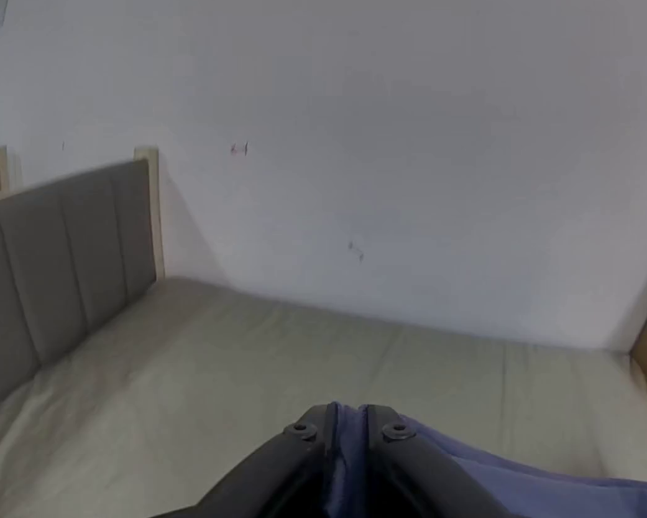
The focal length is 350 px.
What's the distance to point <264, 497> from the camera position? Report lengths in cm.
Close to 6.3 cm.
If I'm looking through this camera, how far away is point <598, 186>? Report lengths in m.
It's 0.687 m away.
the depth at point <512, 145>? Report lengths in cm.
Estimated at 71.3 cm.
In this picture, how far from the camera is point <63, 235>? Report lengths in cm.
Roughly 62.3 cm from the viewpoint.
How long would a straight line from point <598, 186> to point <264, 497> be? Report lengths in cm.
Somewhere around 96.1 cm.
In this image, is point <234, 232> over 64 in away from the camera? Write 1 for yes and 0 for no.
0
